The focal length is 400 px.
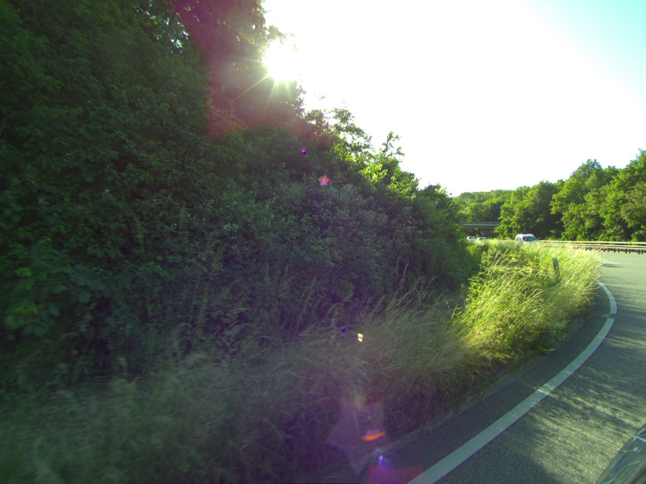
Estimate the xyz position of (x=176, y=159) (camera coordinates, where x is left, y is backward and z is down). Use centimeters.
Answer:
(238, -650, -129)

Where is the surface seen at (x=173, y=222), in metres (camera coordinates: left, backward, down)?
(2.48, -6.66, -0.32)

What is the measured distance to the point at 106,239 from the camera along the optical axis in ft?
19.2

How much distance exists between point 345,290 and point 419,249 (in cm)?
375

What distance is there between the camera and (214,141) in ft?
23.9

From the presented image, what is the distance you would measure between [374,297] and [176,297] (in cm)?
404

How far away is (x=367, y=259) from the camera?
8.27 metres

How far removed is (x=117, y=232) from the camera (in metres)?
6.00

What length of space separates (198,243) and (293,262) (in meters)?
1.66

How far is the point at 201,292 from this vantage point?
6029 millimetres

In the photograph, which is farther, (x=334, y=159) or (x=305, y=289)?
(x=334, y=159)

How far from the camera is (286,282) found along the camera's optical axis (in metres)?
7.75

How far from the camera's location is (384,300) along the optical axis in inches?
337

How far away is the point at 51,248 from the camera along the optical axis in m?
5.37

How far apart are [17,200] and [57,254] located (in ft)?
3.17

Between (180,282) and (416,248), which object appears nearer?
(180,282)

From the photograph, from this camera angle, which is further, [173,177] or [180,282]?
[173,177]

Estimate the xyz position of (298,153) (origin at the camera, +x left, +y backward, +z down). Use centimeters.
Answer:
(74, -1218, -261)

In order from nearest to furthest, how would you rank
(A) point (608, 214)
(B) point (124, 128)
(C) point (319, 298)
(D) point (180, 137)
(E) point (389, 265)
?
(B) point (124, 128), (D) point (180, 137), (C) point (319, 298), (E) point (389, 265), (A) point (608, 214)

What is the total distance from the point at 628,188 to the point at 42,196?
77.2 m

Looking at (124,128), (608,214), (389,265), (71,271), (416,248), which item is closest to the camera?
(71,271)

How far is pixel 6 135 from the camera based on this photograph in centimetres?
562

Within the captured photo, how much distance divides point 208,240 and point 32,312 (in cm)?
266
